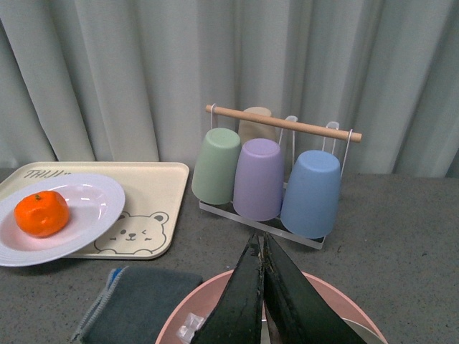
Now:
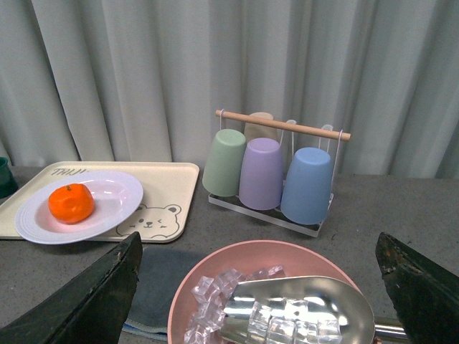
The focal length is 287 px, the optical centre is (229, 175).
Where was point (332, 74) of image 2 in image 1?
[337, 64]
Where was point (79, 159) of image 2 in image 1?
[56, 159]
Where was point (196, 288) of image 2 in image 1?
[183, 329]
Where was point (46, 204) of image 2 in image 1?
[12, 216]
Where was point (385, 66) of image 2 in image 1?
[396, 54]
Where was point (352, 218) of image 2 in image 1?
[359, 226]
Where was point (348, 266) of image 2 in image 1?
[358, 285]
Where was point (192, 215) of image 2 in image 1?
[181, 224]
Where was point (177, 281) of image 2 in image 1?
[162, 309]
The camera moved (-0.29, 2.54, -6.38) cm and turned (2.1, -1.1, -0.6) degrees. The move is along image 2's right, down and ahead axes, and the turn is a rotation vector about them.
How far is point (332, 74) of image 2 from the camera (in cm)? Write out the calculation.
Same point in image 1: (337, 64)
Lens distortion: small
With the camera's turn undone = (337, 64) rotated by (-2.1, 1.1, 0.6) degrees = (343, 76)
Shift in x = 343 - 332 = 11 px
Pixels from centre = 343 - 229 = 114 px
Depth = (focal length · move right - pixels from centre · move ahead) / shift = (287 · (-0.29) - 114 · (-6.38)) / 11 = (-83.23 - (-727.32)) / 11 = 644.09 / 11 = 58.6 cm
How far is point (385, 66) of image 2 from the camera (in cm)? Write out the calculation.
Same point in image 1: (396, 54)
Lens distortion: small
With the camera's turn undone = (396, 54) rotated by (-2.1, 1.1, 0.6) degrees = (402, 67)
Shift in x = 402 - 385 = 17 px
Pixels from centre = 402 - 229 = 173 px
Depth = (focal length · move right - pixels from centre · move ahead) / shift = (287 · (-0.29) - 173 · (-6.38)) / 17 = (-83.23 - (-1103.74)) / 17 = 1020.51 / 17 = 60.0 cm
